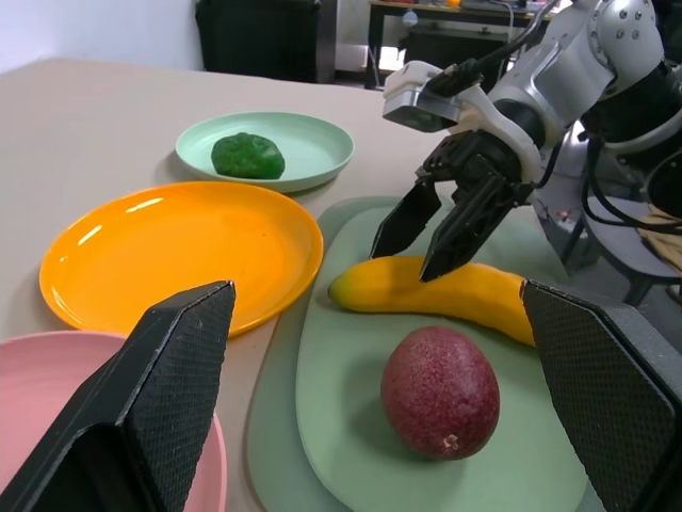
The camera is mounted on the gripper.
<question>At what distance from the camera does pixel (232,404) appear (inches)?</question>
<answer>around 9.0 inches</answer>
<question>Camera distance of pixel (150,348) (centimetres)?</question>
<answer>around 6.6 centimetres</answer>
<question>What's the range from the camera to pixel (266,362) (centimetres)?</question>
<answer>around 25.0 centimetres</answer>
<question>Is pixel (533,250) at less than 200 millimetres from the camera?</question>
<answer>no</answer>
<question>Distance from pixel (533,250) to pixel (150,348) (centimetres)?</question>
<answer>around 34.7 centimetres</answer>
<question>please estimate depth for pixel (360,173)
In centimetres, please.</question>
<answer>around 46.9 centimetres</answer>
